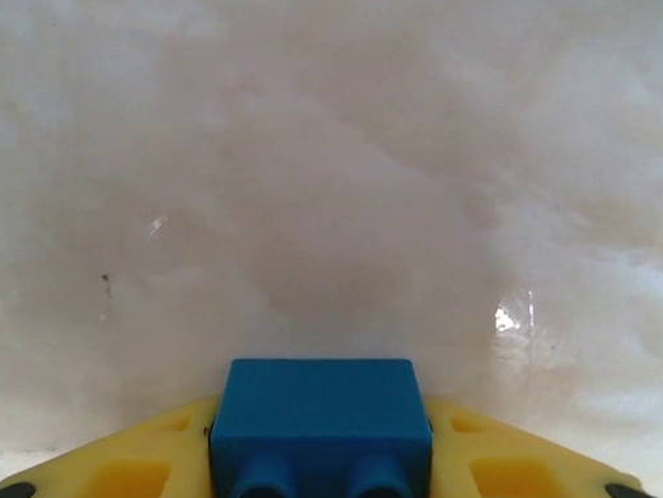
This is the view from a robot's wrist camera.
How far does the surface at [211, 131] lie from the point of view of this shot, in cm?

Depth: 7.6 centimeters.

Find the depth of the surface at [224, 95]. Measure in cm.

Estimated at 7.4 centimeters.

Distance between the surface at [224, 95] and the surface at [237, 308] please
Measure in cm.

I'd say 3.5 centimeters.

